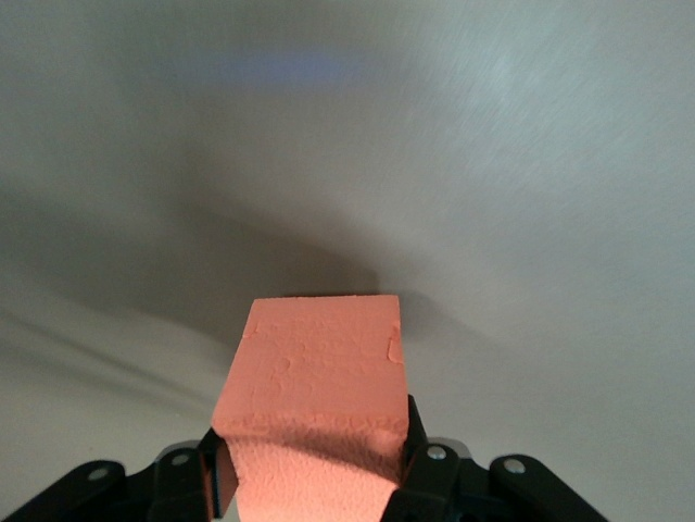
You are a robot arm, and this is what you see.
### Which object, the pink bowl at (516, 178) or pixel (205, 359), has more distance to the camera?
I can't spot any pink bowl.

### What's the distance to pixel (613, 97) from the camera position in cm?
The depth is 15 cm.

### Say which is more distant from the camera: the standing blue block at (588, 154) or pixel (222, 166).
I'd need a view that shows the standing blue block, and this one doesn't.

